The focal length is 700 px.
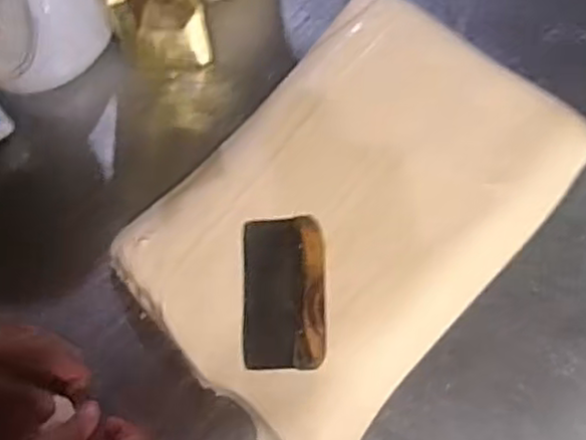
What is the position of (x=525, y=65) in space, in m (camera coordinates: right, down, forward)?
(0.258, -0.169, 0.781)

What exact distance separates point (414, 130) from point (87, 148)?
13.53 inches

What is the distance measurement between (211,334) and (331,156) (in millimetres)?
216

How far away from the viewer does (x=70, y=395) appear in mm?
612

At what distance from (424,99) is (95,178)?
1.147ft

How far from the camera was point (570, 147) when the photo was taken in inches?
26.83

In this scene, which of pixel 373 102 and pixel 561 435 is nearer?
pixel 561 435

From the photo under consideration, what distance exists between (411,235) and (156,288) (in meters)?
0.250

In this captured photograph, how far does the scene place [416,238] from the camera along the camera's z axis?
2.208ft

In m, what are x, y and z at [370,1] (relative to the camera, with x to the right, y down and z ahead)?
(0.085, -0.235, 0.775)

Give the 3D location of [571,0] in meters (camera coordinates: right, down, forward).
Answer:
(0.317, -0.248, 0.805)

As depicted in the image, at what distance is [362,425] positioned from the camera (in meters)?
0.633

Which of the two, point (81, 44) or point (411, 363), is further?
point (81, 44)

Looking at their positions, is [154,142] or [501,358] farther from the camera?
[154,142]

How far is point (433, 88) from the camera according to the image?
715 millimetres

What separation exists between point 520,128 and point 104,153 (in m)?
0.427

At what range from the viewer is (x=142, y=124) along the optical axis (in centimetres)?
76.5

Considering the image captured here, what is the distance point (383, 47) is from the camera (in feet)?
2.440

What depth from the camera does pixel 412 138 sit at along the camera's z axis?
27.70 inches

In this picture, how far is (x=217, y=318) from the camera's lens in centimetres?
64.7

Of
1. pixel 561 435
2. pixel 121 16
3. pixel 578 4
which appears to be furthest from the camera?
pixel 578 4

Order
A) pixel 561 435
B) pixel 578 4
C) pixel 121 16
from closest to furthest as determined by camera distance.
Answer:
pixel 561 435
pixel 121 16
pixel 578 4

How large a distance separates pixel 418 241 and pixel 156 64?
13.18 inches
